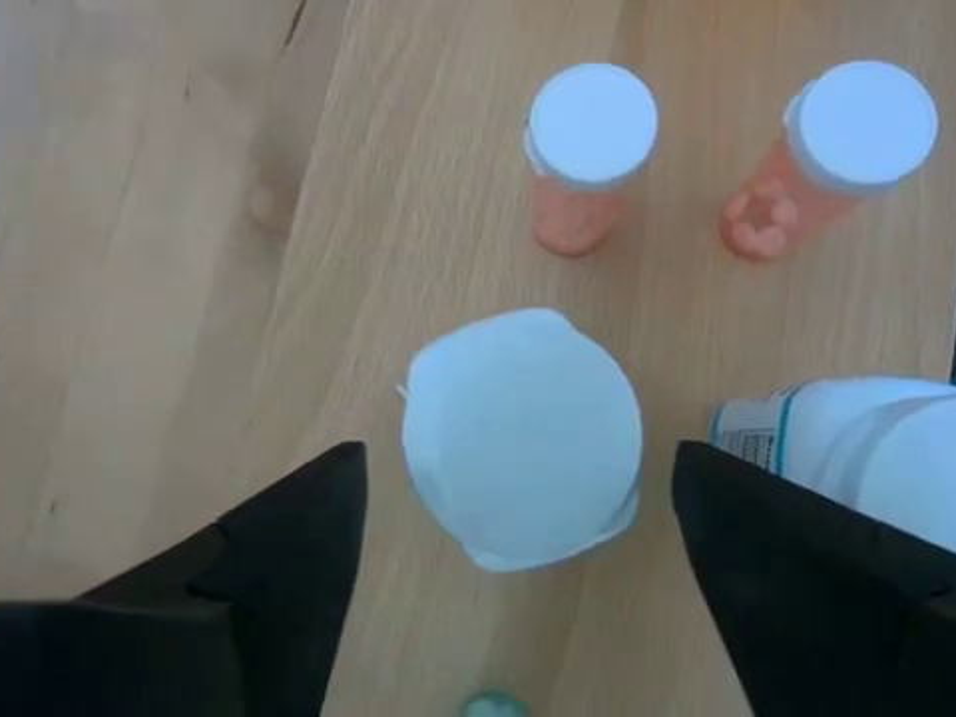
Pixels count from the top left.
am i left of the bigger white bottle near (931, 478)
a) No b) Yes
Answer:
b
